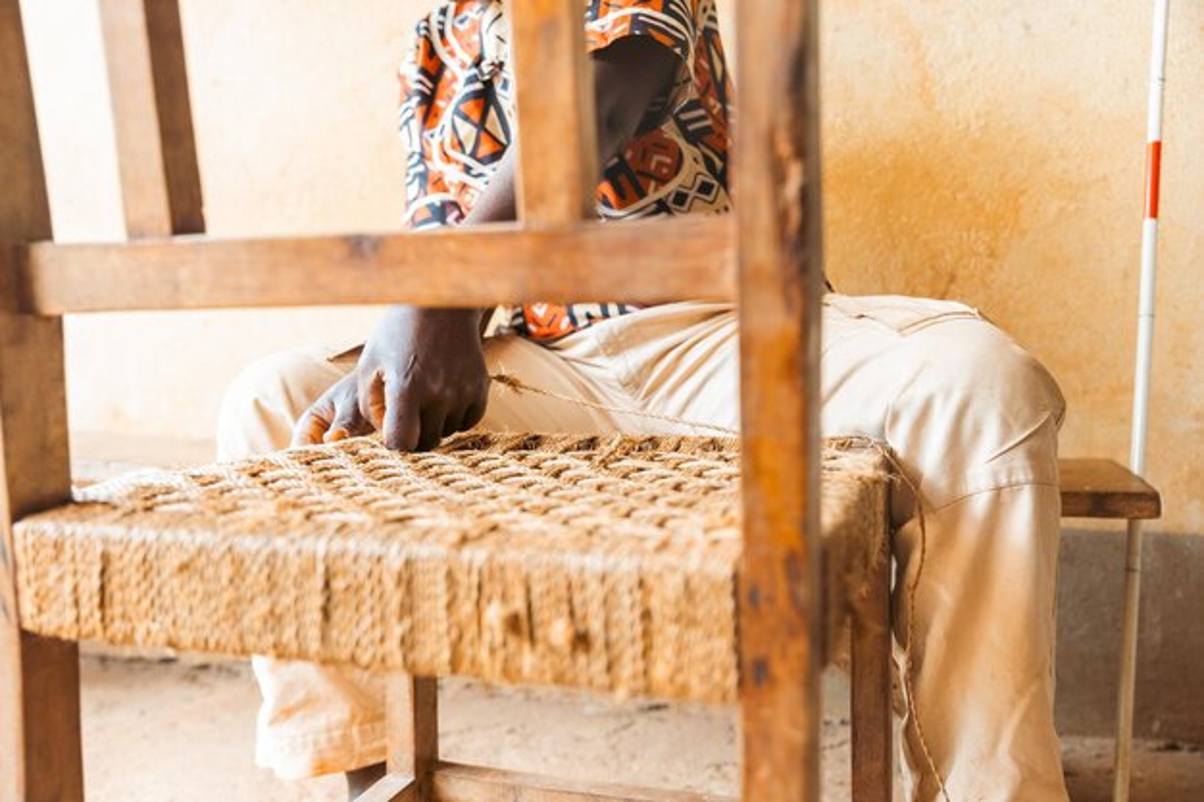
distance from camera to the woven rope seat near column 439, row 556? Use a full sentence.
From the lens, the woven rope seat near column 439, row 556 is about 101.9 cm away.
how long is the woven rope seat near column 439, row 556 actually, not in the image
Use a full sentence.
The longest visible dimension of the woven rope seat near column 439, row 556 is 52.0 cm.
